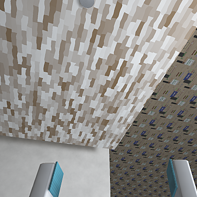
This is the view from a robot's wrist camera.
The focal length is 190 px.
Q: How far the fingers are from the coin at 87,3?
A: The fingertips are 0.253 metres from the coin at 87,3.
